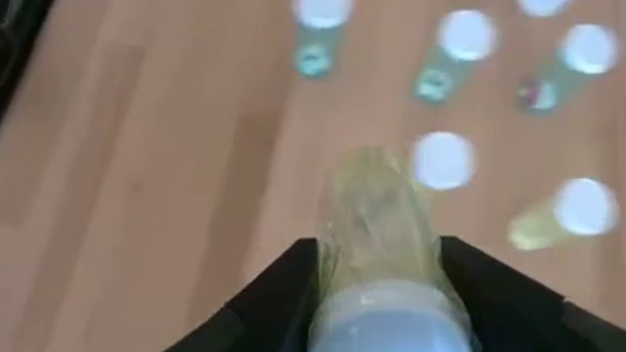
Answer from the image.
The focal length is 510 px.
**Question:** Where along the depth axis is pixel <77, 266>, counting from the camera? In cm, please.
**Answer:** Estimated at 39.9 cm.

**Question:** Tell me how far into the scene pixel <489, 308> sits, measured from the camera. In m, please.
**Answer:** Pixel <489, 308> sits about 0.078 m away.

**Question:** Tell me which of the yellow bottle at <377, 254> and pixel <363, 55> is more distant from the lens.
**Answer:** That's pixel <363, 55>.

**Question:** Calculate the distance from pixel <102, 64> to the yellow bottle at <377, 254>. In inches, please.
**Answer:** My estimate is 16.8 in.

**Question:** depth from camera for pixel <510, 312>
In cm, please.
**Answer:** It's about 7.1 cm away.

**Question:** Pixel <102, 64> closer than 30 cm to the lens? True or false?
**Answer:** False

